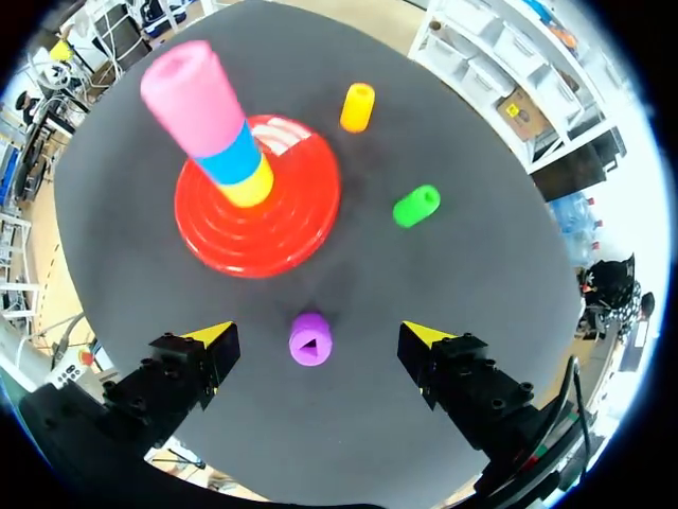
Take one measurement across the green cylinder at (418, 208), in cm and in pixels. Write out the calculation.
Physical size ≈ 2.5 cm
Edge pixels: (408, 194), (425, 218)
Size in pixels = √((425 - 408)² + (218 - 194)²) = 29 px
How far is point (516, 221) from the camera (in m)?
0.235
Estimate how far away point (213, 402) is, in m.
0.182
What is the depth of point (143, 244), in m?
0.198
